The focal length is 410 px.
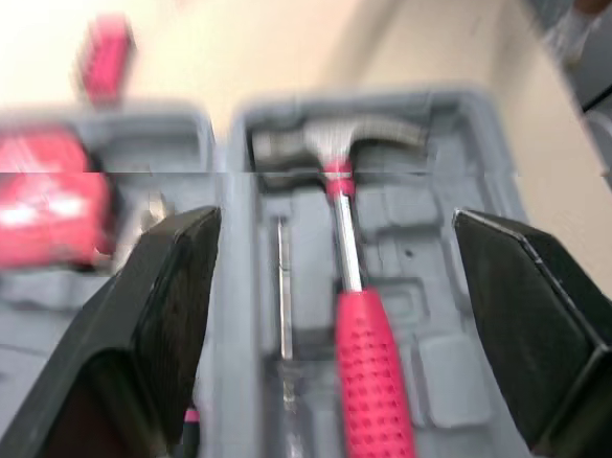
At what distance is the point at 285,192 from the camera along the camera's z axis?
0.188m

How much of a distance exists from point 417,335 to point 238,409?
7.1cm

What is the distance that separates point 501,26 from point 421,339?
0.196 meters

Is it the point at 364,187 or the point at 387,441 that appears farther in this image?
the point at 364,187

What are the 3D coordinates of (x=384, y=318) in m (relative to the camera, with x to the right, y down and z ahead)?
(0.029, 0.033, 0.151)

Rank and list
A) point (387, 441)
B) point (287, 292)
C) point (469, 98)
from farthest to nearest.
point (469, 98), point (287, 292), point (387, 441)

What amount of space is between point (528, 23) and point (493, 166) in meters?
0.121

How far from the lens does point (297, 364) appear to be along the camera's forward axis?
0.507ft

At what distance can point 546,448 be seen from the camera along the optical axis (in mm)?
65

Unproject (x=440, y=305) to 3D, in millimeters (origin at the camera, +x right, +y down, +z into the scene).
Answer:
(52, 30, 158)

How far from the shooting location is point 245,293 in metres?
0.164

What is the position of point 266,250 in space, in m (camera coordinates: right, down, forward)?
(-0.017, 0.009, 0.174)

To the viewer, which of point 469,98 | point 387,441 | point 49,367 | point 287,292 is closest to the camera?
point 49,367

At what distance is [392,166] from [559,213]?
7.6 centimetres

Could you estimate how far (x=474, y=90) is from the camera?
0.687 ft

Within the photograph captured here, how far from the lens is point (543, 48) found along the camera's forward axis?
224 mm

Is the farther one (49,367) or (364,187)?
(364,187)

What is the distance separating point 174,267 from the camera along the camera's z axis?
0.067 metres

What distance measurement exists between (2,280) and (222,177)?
0.344 ft

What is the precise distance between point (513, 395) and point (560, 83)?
20.2 centimetres

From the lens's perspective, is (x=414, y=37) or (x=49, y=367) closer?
(x=49, y=367)

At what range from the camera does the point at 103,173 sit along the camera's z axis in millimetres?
198

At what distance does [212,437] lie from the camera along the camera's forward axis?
0.144m
